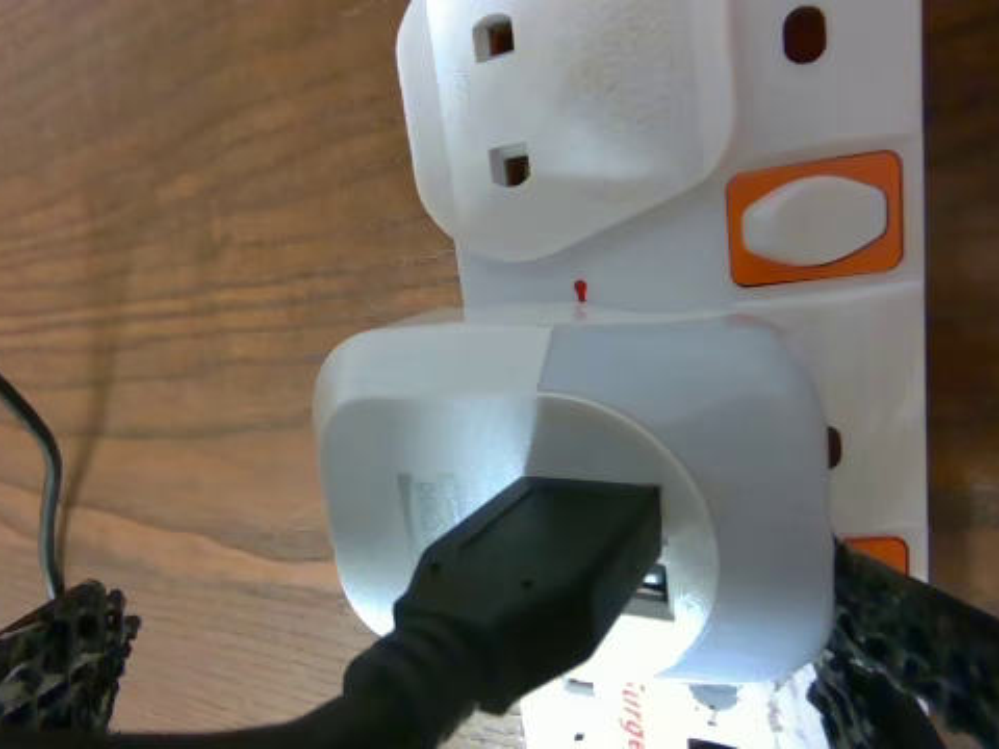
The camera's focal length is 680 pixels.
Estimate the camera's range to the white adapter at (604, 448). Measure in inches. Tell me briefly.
I'd say 2.9 inches.

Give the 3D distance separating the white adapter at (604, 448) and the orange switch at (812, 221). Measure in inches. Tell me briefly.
It comes to 1.8 inches.

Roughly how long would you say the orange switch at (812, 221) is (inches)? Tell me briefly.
0.8 inches end to end.

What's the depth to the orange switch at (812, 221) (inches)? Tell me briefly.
3.5 inches or so.

